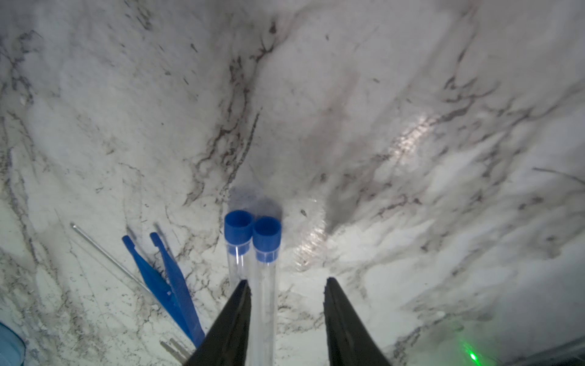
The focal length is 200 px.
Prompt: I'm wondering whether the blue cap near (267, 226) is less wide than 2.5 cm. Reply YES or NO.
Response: YES.

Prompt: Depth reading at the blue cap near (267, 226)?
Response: Approx. 10.7 cm.

